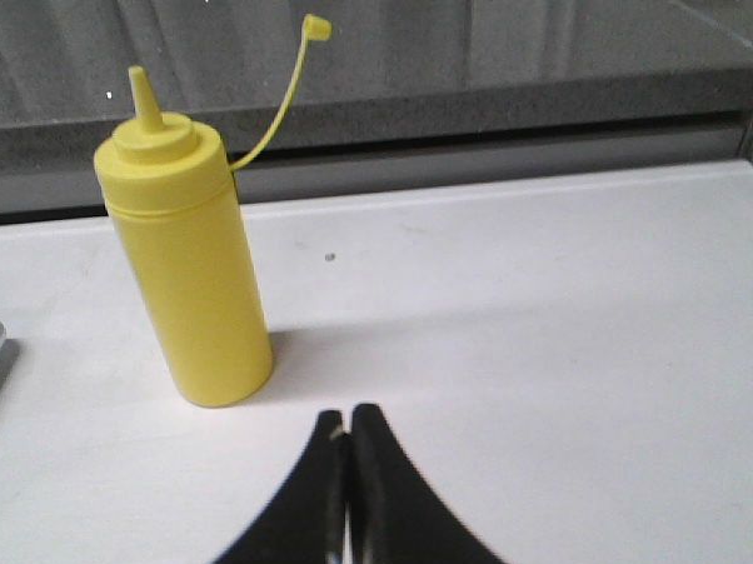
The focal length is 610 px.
### How does the arm need to move the fingertips, in the gripper frame, to reach the bottle at 165,174? Tell me briefly.
Move the gripper 8.6 cm left, 2.1 cm up and 17.6 cm forward.

